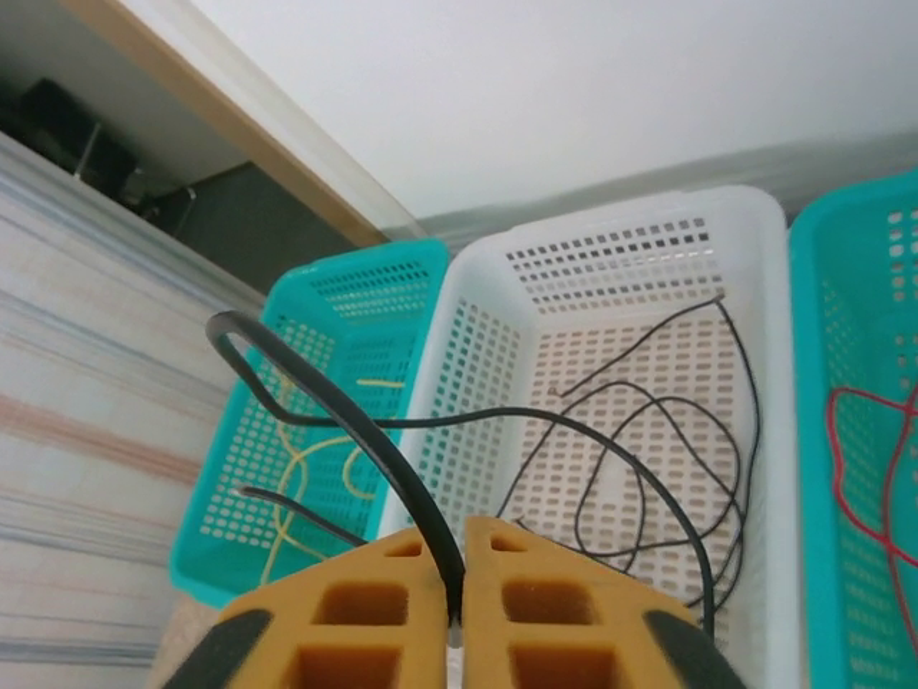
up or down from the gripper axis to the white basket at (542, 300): down
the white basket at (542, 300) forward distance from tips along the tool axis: 0.41 m
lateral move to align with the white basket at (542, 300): right by 0.07 m
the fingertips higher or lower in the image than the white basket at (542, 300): lower
